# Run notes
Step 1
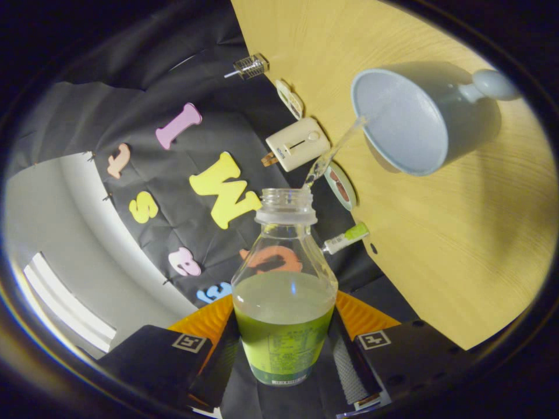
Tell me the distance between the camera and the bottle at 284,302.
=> 0.085 m or so.
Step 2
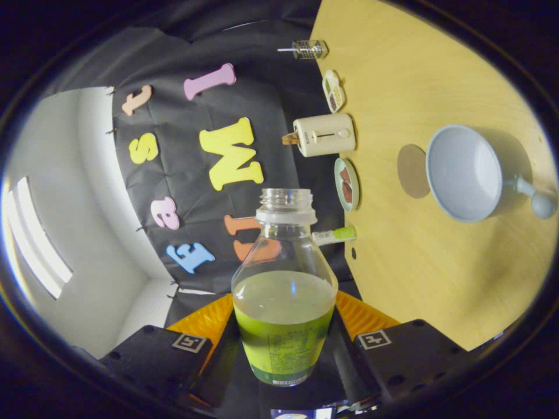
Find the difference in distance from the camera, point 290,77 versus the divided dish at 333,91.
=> My estimate is 0.127 m.
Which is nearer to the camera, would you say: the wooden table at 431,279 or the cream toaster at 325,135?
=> The wooden table is closest.
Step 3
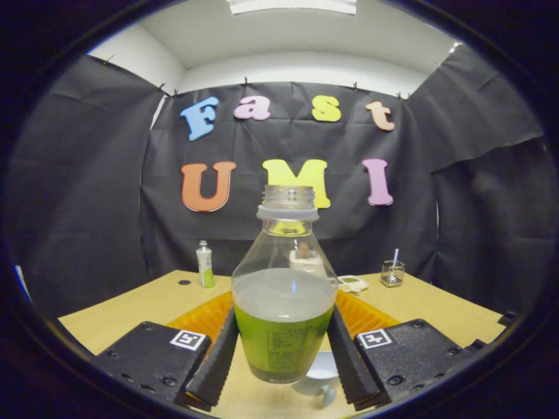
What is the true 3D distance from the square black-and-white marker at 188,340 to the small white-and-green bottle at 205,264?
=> Roughly 0.656 m in a straight line.
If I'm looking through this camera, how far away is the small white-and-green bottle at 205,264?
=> Its depth is about 0.647 m.
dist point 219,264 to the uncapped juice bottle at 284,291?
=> Around 0.880 m, point to point.
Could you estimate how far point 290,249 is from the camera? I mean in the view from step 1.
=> Close to 0.096 m.
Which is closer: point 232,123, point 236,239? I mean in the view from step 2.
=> Point 232,123, it seems.
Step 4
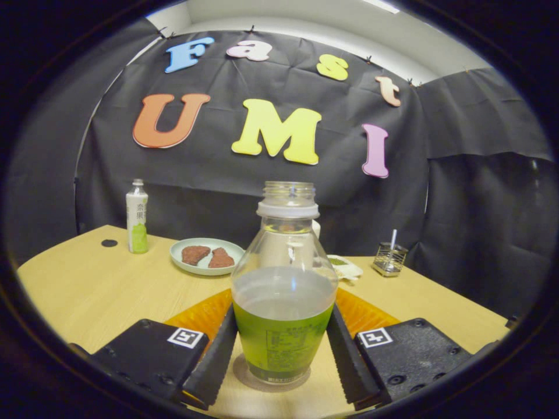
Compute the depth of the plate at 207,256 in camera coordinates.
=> Estimated at 0.475 m.
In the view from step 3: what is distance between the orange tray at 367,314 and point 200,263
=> Around 0.683 m, point to point.
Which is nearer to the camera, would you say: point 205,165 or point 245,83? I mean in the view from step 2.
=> Point 245,83, by the look of it.
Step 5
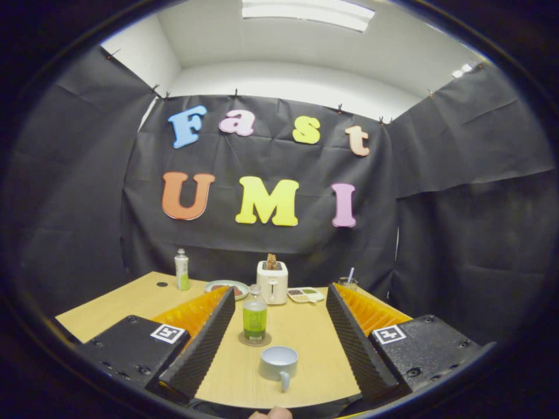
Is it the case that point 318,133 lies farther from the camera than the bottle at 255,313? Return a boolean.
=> true
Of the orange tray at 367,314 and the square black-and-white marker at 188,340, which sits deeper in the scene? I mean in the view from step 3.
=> The orange tray is deeper.
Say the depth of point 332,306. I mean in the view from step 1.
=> Roughly 0.096 m from the viewpoint.
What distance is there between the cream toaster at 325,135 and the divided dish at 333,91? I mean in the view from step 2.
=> About 0.239 m, straight-line.
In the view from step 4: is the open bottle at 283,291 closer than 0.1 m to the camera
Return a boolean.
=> true
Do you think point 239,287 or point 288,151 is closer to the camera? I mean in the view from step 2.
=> I'd say point 239,287.
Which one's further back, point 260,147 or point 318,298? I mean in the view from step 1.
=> Point 260,147 is more distant.
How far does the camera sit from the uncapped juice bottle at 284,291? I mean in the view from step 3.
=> About 0.086 m.
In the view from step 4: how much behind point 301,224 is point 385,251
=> Approximately 0.413 m.
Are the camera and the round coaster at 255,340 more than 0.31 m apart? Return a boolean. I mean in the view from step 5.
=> true
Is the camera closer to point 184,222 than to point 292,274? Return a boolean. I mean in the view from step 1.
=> false
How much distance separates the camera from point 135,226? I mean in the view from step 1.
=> Its depth is about 1.001 m.
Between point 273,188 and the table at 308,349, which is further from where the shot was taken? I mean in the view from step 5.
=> Point 273,188, I'd say.
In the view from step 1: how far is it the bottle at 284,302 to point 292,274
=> Estimated: 0.018 m.
